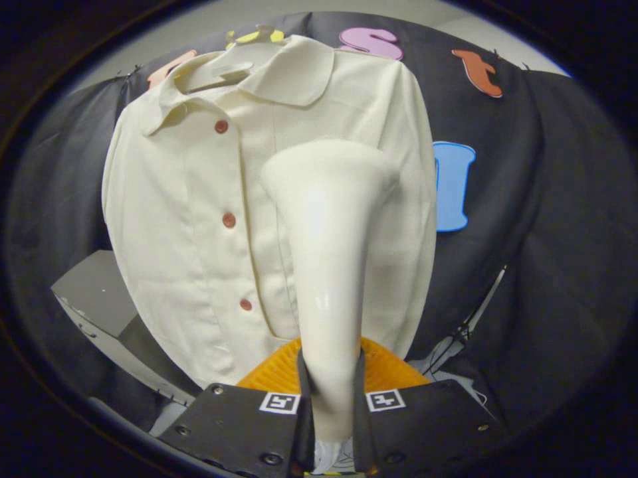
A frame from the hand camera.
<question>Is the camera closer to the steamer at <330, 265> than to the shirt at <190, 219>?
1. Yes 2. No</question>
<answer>1</answer>
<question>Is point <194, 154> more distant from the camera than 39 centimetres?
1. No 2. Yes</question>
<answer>1</answer>
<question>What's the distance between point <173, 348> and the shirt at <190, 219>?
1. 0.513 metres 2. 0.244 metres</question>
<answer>2</answer>
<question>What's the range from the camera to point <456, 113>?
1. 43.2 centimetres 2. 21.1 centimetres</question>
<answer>1</answer>
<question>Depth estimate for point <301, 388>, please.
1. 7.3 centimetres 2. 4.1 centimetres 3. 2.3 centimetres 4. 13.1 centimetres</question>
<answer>1</answer>
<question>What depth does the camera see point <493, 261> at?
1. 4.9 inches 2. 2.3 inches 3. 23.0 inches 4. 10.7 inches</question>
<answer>3</answer>
